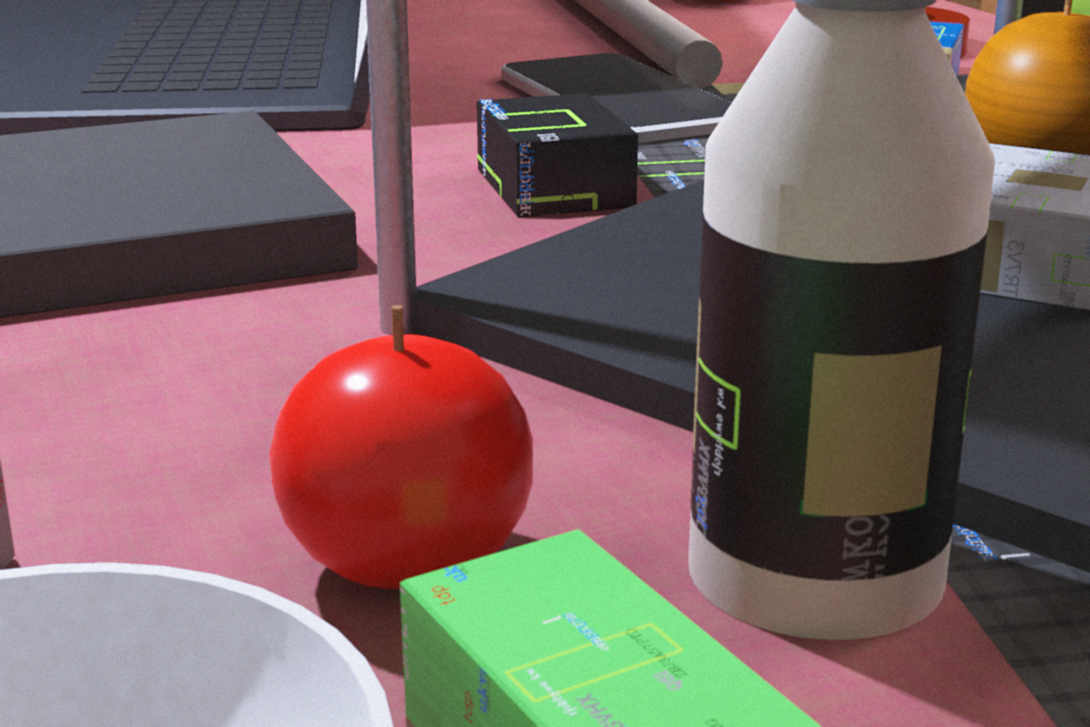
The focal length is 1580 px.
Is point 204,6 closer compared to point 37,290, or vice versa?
point 37,290

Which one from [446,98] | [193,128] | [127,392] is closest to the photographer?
[127,392]

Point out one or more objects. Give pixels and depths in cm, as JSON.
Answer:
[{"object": "laptop", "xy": [182, 62], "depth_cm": 81.0}]

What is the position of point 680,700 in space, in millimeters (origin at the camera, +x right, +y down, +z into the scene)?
(22, 54, 252)

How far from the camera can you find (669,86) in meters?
0.782

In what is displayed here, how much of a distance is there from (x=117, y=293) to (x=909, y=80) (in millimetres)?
311

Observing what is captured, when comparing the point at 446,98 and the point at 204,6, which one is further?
the point at 204,6

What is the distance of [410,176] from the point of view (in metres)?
0.491

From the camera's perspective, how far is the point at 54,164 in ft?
1.991

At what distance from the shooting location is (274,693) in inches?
11.20

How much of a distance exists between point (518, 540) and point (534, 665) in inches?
4.97

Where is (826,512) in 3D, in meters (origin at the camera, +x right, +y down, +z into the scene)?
(0.059, 0.031, 0.335)

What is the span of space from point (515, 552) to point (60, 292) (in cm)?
28.4

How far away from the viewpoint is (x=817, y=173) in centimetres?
30.9

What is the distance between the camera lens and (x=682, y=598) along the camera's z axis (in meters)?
0.363

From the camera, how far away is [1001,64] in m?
0.597

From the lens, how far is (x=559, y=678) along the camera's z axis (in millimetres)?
258

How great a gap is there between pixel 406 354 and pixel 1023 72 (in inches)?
13.15
